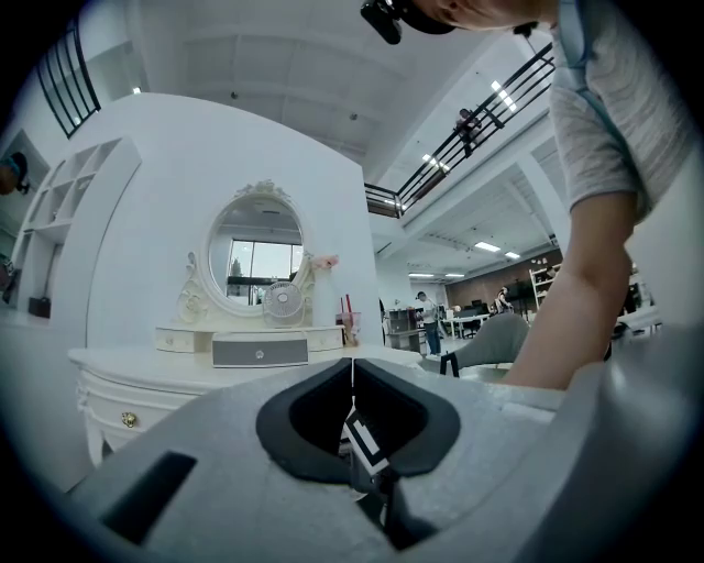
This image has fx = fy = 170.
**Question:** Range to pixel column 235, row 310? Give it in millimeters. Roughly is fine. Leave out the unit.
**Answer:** 584

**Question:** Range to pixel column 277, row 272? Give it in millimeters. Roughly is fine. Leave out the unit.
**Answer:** 753

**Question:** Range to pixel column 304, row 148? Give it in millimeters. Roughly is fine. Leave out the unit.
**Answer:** 962

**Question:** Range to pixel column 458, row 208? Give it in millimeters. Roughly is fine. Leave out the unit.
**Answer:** 2235

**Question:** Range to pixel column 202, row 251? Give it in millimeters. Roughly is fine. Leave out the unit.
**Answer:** 580

